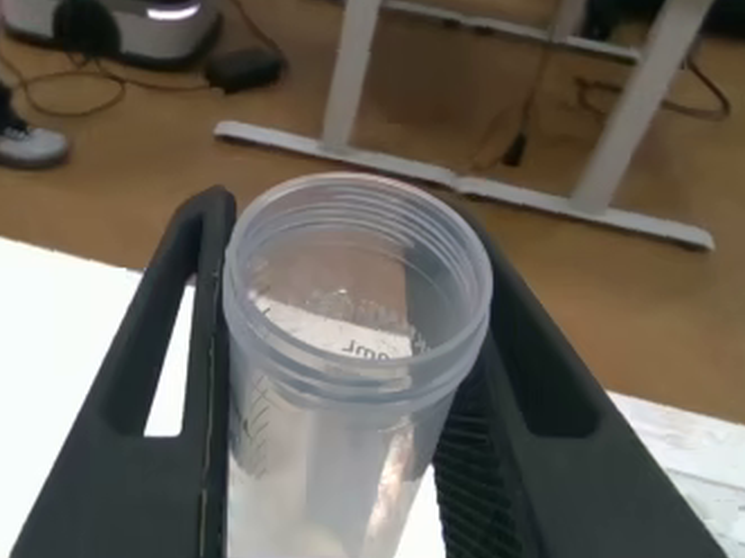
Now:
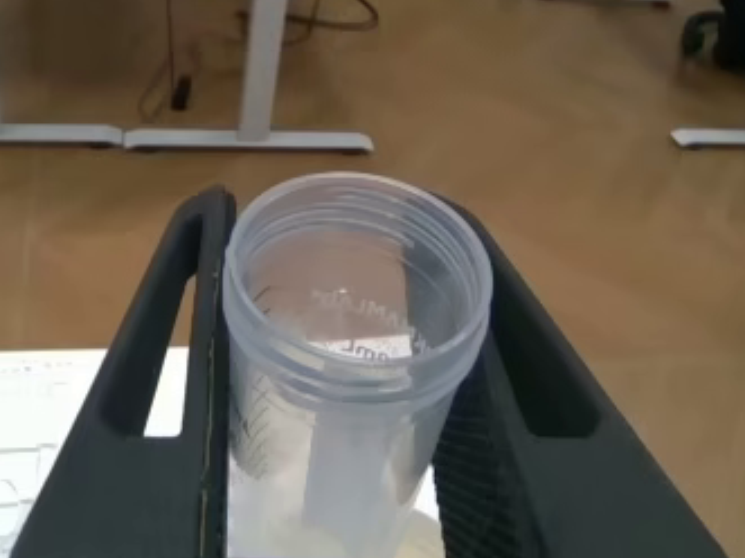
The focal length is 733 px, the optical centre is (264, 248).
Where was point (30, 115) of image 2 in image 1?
[372, 143]
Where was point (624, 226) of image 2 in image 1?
out of view
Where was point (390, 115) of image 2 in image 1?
[733, 214]
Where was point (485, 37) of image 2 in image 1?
out of view
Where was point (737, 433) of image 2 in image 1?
out of view
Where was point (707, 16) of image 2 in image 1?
out of view
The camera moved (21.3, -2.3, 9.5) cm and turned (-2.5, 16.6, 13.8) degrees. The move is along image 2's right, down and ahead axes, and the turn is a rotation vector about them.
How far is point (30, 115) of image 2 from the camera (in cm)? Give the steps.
Same point in image 1: (372, 143)
Lens distortion: small
Without the rotation = (372, 143) rotated by (2.5, -16.6, -13.8) degrees = (128, 112)
Disparity in x = 128 − 30 = 98 px
Pixels from centre = 128 − 264 = -136 px
Depth = (focal length × move right − pixels from centre × move ahead) / disparity = (733 × 21.3 − (-136) × 9.5) / 98 = (15612.9 − (-1292)) / 98 = 16904.9 / 98 = 172.5 cm
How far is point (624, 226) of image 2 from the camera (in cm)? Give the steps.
Same point in image 1: out of view, so can't triangulate
Depth by eye ≈ 169.0 cm
